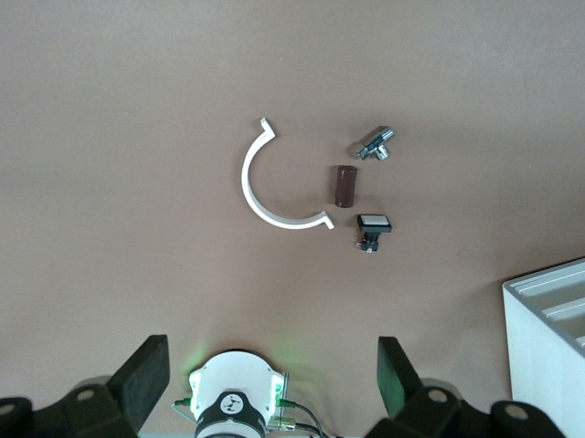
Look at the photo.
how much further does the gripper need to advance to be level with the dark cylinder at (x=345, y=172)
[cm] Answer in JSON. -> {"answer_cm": 37.8}
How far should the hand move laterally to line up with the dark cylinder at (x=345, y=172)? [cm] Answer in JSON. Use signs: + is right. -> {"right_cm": 8.5}
